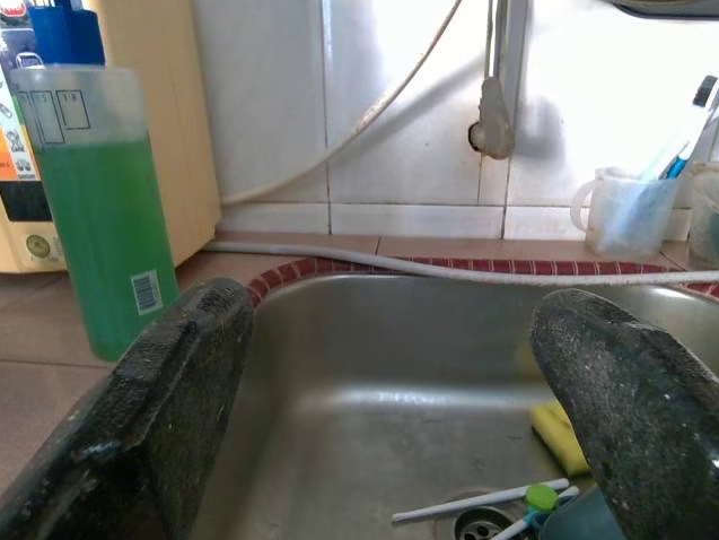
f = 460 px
### How far away does the cup near (619, 214) sit from the point where this was shot? Reply in plain English.
Seen from the camera, the cup near (619, 214) lies at a depth of 41.5 cm.

### How far away does the spot at (419, 279) sit from the point where this was shot? Reply in plain English.
Seen from the camera, the spot at (419, 279) lies at a depth of 42.9 cm.

### How far away does the spot at (462, 70) sit from the point where this was shot? Reply in plain English.
Seen from the camera, the spot at (462, 70) lies at a depth of 43.8 cm.

### How far away does the spot at (589, 424) sit from the point where this was shot? Reply in plain English.
Seen from the camera, the spot at (589, 424) lies at a depth of 8.2 cm.

### How far away does the spot at (292, 62) sit from the point where this was shot? Reply in plain English.
Seen from the camera, the spot at (292, 62) lies at a depth of 45.4 cm.

